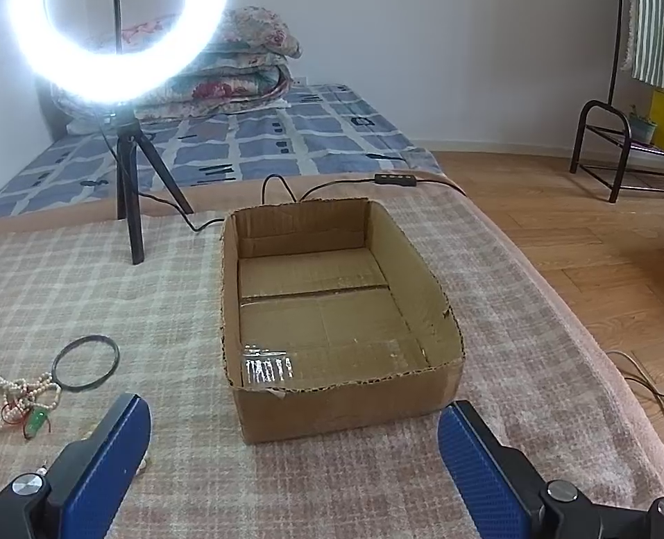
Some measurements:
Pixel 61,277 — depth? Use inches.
17.9 in.
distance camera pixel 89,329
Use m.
0.380 m.
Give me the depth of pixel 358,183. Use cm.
68.3 cm.
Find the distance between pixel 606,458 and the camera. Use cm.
26.8 cm.
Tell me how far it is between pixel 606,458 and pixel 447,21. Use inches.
70.2 in.
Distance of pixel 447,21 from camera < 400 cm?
Yes.
